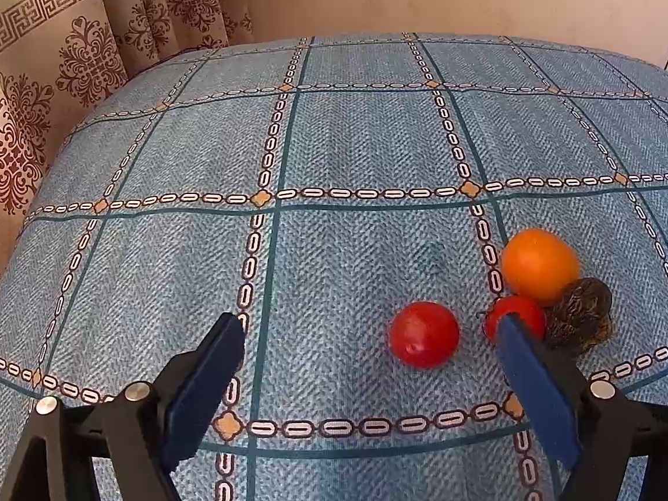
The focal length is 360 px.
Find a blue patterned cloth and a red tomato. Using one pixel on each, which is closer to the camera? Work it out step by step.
Blue patterned cloth: at (311, 185), depth ≈ 21.4 cm
Red tomato: at (424, 330), depth ≈ 13.9 cm
Compare the depths: 13.9 < 21.4
Closer to the camera: red tomato
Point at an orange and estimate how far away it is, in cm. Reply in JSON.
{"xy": [537, 264], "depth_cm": 15.1}
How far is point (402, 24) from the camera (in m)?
0.95
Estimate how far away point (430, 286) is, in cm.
17.5
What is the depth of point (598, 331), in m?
0.13
